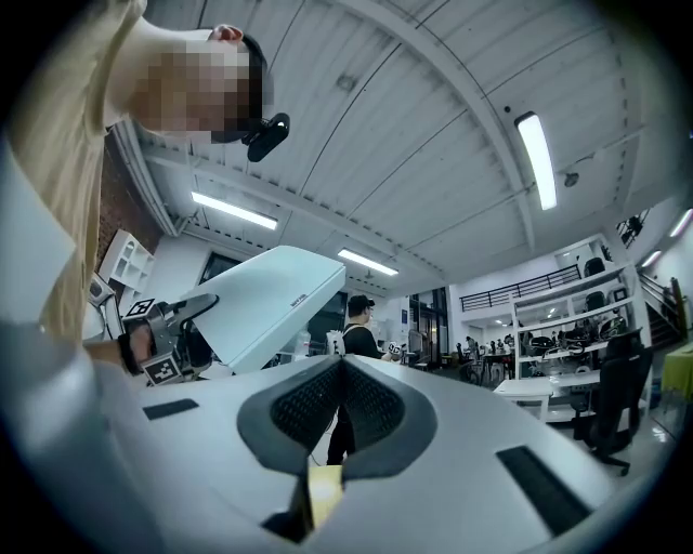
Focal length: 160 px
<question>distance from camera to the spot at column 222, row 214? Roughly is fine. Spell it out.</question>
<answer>Two hundred fifty-five centimetres.</answer>
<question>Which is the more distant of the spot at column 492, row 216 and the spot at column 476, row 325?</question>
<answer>The spot at column 476, row 325.</answer>
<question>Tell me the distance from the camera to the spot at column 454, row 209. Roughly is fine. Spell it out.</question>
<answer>One hundred eighty-eight centimetres.</answer>
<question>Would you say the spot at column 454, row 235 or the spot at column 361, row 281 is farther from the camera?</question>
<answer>The spot at column 361, row 281.</answer>
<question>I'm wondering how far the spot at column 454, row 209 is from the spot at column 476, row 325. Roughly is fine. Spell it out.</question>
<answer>Five hundred thirty-five centimetres.</answer>
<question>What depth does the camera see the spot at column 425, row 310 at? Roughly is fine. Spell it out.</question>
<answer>Five hundred twenty-five centimetres.</answer>
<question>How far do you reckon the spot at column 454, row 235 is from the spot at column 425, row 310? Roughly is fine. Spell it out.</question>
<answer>Three hundred fifty-nine centimetres.</answer>
